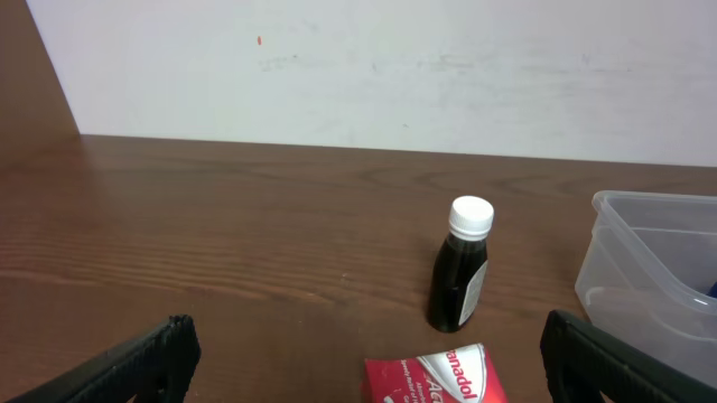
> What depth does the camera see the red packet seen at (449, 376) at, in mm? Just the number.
229
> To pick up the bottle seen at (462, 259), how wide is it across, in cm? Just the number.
3.8
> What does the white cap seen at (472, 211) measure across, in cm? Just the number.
2.8
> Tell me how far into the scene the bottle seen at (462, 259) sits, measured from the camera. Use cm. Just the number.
26.7
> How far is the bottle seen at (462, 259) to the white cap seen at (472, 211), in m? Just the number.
0.038
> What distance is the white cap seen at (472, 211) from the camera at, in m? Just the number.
0.256
